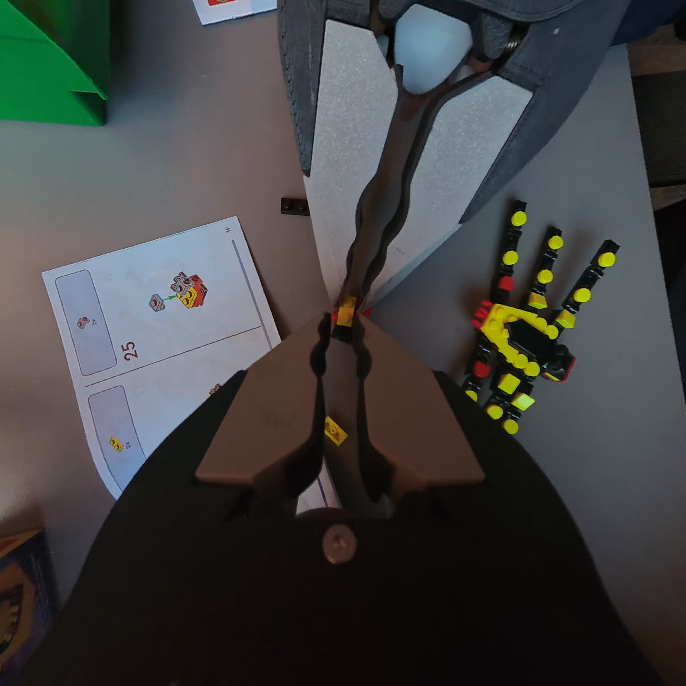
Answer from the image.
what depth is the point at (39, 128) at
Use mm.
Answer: About 152 mm.
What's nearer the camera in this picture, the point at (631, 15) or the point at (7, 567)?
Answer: The point at (7, 567).
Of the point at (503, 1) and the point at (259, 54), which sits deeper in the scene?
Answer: The point at (259, 54).
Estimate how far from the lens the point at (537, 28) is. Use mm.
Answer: About 77 mm.
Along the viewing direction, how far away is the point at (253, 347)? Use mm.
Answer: About 157 mm.
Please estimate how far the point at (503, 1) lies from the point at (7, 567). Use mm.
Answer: About 266 mm.
